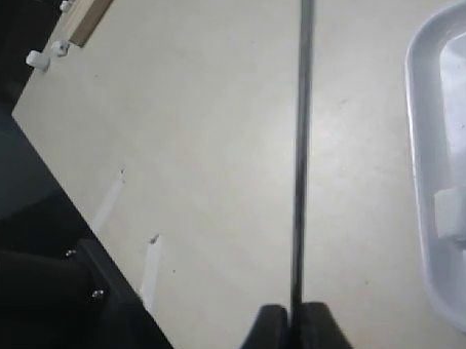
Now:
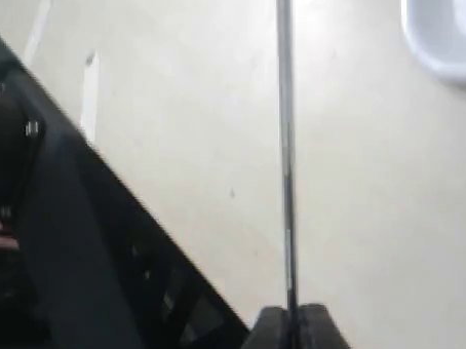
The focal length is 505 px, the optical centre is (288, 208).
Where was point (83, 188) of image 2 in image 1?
[136, 347]
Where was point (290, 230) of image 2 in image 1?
out of view
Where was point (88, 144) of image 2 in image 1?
[146, 309]
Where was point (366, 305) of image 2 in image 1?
out of view
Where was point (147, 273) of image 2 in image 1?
out of view
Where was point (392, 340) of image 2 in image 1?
out of view
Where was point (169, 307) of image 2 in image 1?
out of view
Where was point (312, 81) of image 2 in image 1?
[349, 296]
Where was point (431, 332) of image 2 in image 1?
out of view
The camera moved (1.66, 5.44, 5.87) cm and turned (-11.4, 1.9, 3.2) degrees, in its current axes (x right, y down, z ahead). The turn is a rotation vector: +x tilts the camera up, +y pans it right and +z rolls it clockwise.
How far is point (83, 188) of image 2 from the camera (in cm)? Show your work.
In image 1: (136, 347)
Lens distortion: small
Corrected for the turn = (136, 347) rotated by (11.4, -1.9, -3.2) degrees = (128, 253)
Parallax in y = 253 - 188 = 65 px
Pixels from centre = 253 - 208 = 45 px
Depth = (focal length * move down - pixels from centre * move ahead) / parallax = (505 * 5.44 - 45 * 5.87) / 65 = (2747.2 - 264.15) / 65 = 2483.05 / 65 = 38.2 cm
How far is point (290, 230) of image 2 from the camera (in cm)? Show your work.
In image 1: out of view, so can't triangulate
Depth ~ 26.1 cm
